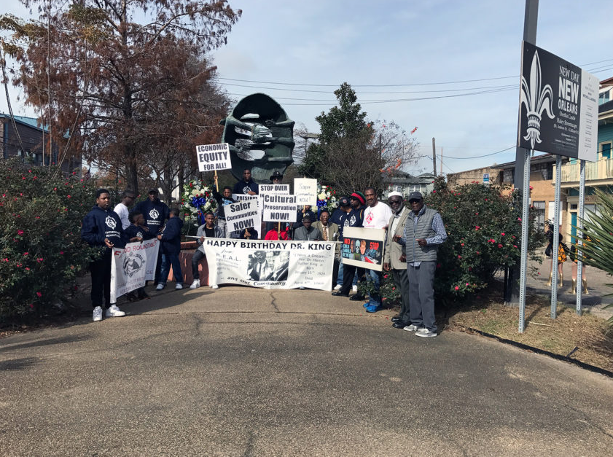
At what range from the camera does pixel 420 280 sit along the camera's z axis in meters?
6.88

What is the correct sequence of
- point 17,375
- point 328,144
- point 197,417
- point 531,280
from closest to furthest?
point 197,417 < point 17,375 < point 531,280 < point 328,144

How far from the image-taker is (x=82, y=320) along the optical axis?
7.50 meters

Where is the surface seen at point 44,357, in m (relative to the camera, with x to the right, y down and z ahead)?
(-2.85, 1.41, 5.59)

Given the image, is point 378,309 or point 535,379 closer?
point 535,379

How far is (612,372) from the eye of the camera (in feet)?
18.4

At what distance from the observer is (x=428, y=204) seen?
29.2 feet

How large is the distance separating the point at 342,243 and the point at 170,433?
6182 mm

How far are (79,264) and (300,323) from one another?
3.17 metres

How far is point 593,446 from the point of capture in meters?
3.81

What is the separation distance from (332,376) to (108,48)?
15326 mm

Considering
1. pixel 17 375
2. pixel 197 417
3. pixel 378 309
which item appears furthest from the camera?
pixel 378 309

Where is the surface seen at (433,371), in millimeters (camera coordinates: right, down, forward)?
(1324, 1492, 5402)

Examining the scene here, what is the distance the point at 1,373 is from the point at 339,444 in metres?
3.55

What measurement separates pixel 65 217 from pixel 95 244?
0.59 metres

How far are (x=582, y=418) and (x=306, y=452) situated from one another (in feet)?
7.98

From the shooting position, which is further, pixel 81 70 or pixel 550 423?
pixel 81 70

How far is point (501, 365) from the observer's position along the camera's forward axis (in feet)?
18.9

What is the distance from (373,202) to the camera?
8.71 m

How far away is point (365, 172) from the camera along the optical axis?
96.6 feet

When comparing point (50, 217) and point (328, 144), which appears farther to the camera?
point (328, 144)

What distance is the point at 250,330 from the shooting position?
682cm

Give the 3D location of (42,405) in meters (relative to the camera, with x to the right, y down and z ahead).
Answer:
(-2.19, 1.47, 4.25)
